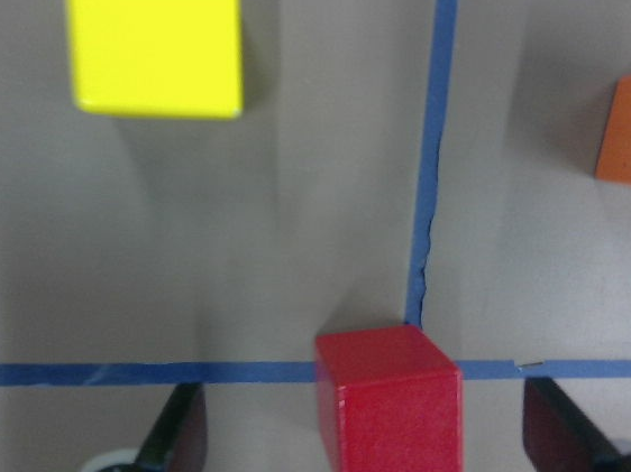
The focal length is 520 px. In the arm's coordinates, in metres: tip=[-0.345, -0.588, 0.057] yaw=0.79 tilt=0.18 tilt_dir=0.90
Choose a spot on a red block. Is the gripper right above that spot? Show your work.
Red block: at (387, 387)
Spot straight below the gripper: (318, 319)
Offset right in the picture ~ 0.017 m
Offset up in the picture ~ -0.013 m
Picture right, in the arm's axes = (cos(yaw), sin(yaw)) = (cos(0.79), sin(0.79)) = (0.704, 0.710)
Picture up, in the arm's axes = (-sin(yaw), cos(yaw)) = (-0.710, 0.704)
Move = offset right * picture right + offset up * picture up = 0.017 * (0.704, 0.710) + (-0.013) * (-0.710, 0.704) = (0.021, 0.003) m
New position = tip + move = (-0.345, -0.588) + (0.021, 0.003) = (-0.324, -0.585) m
Distance to move = sqrt(0.021**2 + 0.003**2) = 0.021 m
Lined up (within 0.02 m)? 0.021 >= 0.02, so no
